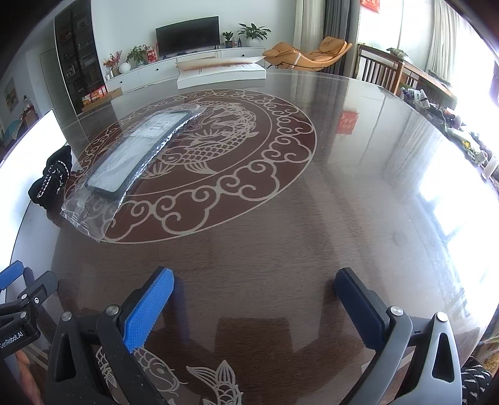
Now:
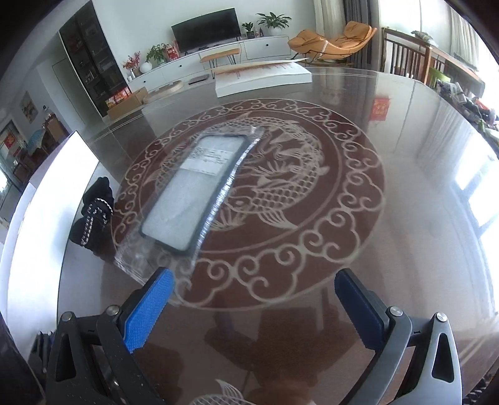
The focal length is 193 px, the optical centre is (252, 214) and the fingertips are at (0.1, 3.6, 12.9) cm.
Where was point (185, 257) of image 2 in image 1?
[116, 200]
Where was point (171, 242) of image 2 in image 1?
[106, 187]
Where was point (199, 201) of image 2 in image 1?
[137, 156]
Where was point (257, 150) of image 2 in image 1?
[197, 123]
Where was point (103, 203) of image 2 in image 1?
[62, 166]
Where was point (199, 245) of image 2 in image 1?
[128, 189]
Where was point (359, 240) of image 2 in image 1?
[278, 185]
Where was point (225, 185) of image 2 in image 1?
[161, 143]
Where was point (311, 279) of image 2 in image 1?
[223, 214]
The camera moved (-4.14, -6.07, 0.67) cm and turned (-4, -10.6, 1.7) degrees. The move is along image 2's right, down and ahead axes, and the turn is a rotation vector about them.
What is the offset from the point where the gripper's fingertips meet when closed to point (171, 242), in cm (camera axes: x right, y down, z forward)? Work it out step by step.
Same point in image 1: (106, 187)
Lens distortion: too large to triangulate
Depth ≈ 16.7 cm
Right of the camera ≈ -7.6 cm
Down from the camera ≈ 2.6 cm
From the fingertips = (right, down, depth) − fingertips = (-7.6, 2.6, 16.7) − (0.1, 3.6, 12.9) = (-7.7, -1.0, 3.8) cm
Would closing now pinch that exact spot? no
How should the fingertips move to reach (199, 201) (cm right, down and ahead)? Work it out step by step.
Same point in image 1: (137, 156)
Lens distortion: too large to triangulate
Depth ≈ 18.5 cm
Right of the camera ≈ -5.3 cm
Down from the camera ≈ -1.3 cm
From the fingertips = (right, down, depth) − fingertips = (-5.3, -1.3, 18.5) − (0.1, 3.6, 12.9) = (-5.4, -4.9, 5.6) cm
Would closing now pinch that exact spot? no
